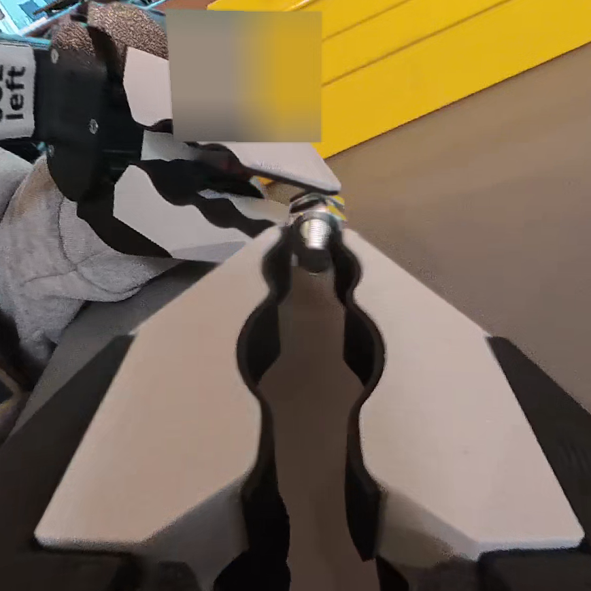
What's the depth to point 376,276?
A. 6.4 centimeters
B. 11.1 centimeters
B. 11.1 centimeters
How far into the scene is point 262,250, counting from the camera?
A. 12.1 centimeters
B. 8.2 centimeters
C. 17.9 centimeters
A. 12.1 centimeters
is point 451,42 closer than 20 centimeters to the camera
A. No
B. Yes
A. No
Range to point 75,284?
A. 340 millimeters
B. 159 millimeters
A. 340 millimeters
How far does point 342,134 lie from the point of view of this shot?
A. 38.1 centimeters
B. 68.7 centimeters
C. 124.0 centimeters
A. 38.1 centimeters
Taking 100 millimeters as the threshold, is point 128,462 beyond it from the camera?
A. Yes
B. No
B. No
